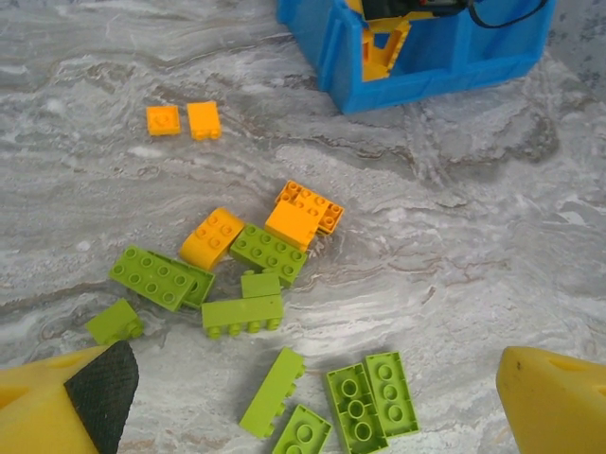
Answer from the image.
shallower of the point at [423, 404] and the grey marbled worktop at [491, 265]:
point at [423, 404]
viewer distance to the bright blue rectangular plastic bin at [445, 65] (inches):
17.8
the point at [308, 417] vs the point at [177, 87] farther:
point at [177, 87]
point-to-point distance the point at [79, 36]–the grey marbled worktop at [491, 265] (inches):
21.5
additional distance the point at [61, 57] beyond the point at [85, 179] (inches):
2.5
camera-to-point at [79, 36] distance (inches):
17.3
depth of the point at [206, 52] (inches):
18.4
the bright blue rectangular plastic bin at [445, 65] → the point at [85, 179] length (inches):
16.7
